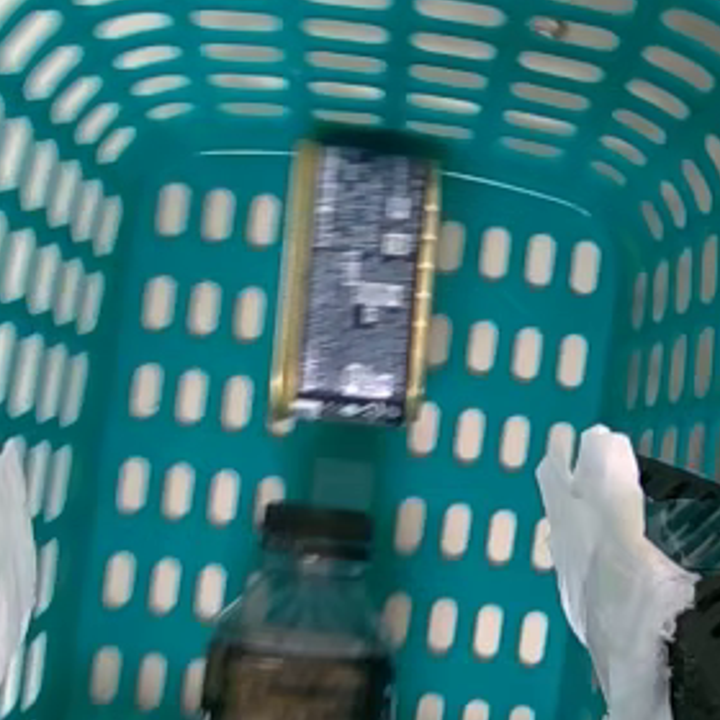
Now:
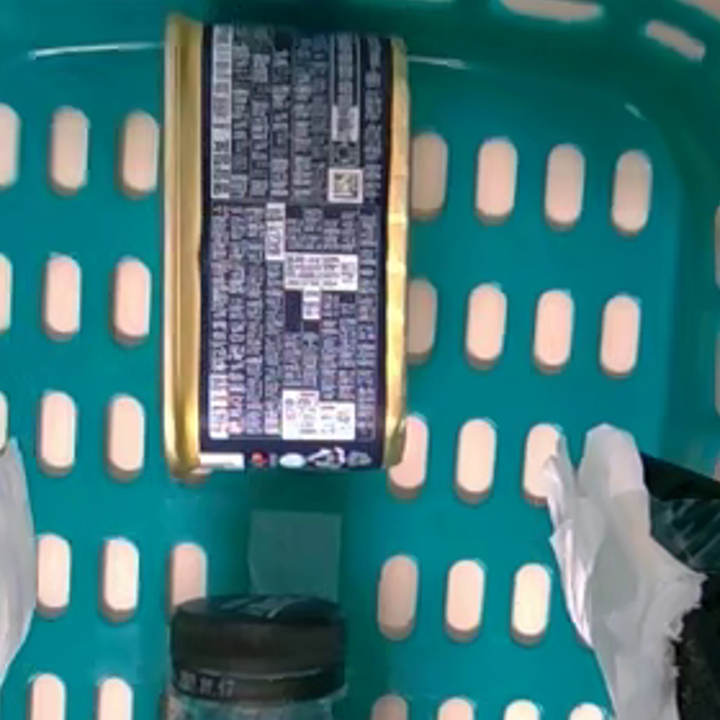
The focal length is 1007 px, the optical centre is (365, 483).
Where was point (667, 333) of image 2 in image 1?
[603, 361]
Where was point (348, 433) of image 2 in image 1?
[387, 392]
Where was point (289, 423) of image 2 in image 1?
[351, 383]
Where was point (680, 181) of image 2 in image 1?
[616, 262]
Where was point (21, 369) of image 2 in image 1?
[173, 353]
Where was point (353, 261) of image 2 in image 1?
[398, 289]
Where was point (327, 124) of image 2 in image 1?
[388, 207]
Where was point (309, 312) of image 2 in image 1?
[369, 317]
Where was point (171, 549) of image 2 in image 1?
[261, 479]
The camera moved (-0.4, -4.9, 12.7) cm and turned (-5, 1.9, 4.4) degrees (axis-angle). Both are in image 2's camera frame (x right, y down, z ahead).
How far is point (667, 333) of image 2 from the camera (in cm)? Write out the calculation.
In image 1: (603, 361)
Lens distortion: small
Corrected for the turn = (603, 361) rotated by (5, -1.9, -4.4) degrees = (558, 255)
Disparity in x = 558 - 667 = -109 px
Pixels from centre = 558 - 365 = 193 px
Depth = (focal length * move right - pixels from centre * move ahead) / disparity = (1007 * (-0.4) - 193 * 12.7) / (-109) = (-402.8 - 2451.1) / (-109) = -2853.9 / (-109) = 26.2 cm
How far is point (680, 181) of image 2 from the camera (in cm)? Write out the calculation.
In image 1: (616, 262)
Lens distortion: small
Corrected for the turn = (616, 262) rotated by (5, -1.9, -4.4) degrees = (565, 152)
Disparity in x = 565 - 680 = -115 px
Pixels from centre = 565 - 365 = 200 px
Depth = (focal length * move right - pixels from centre * move ahead) / disparity = (1007 * (-0.4) - 200 * 12.7) / (-115) = (-402.8 - 2540) / (-115) = -2942.8 / (-115) = 25.6 cm
